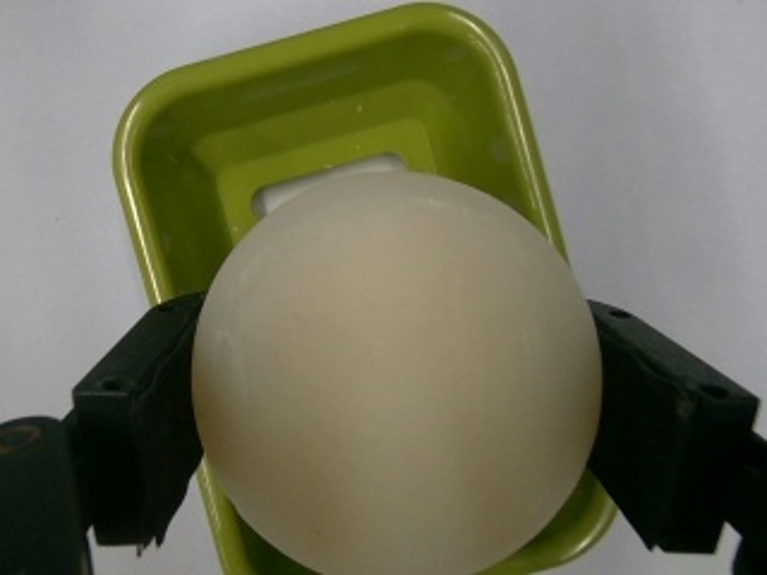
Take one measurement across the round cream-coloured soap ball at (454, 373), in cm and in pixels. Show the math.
True size ≈ 6.2 cm
Opposite edges: (192, 373), (600, 373)
Size in the image = 600 − 192 = 408 px
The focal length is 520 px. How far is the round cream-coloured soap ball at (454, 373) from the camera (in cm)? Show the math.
Depth = focal length × true size ÷ size in the image = 520 × 6.2 ÷ 408 = 7.9 cm
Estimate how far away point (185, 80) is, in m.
0.113
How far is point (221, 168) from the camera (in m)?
0.138
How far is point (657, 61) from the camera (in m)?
0.150
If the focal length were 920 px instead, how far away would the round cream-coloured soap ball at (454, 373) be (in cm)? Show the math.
Depth = focal length × true size ÷ size in the image = 920 × 6.2 ÷ 408 = 14.0 cm
